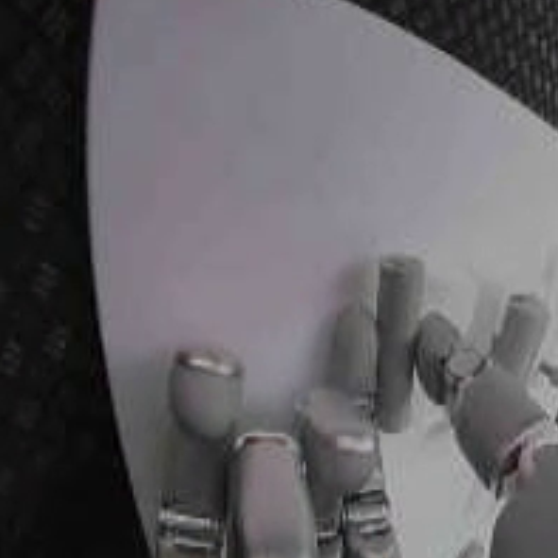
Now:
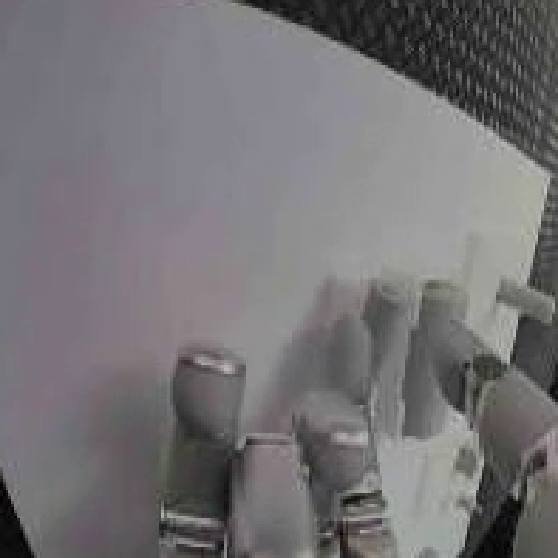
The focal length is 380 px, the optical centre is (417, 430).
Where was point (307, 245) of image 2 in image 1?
[428, 227]
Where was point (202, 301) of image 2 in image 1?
[341, 253]
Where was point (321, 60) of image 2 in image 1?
[460, 72]
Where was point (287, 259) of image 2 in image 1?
[411, 235]
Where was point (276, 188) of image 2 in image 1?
[412, 172]
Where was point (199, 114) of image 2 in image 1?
[364, 94]
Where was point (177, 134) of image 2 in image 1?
[345, 105]
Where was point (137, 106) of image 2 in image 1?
[318, 72]
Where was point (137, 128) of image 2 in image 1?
[315, 91]
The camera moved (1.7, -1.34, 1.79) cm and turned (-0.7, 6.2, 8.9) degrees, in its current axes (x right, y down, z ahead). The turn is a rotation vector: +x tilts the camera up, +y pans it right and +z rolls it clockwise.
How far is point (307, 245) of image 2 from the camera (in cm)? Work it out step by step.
Same point in image 1: (428, 227)
Lens distortion: too large to triangulate
Estimated depth ≈ 12.2 cm
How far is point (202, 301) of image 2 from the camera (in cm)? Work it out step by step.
Same point in image 1: (341, 253)
Lens distortion: too large to triangulate
Estimated depth ≈ 9.6 cm
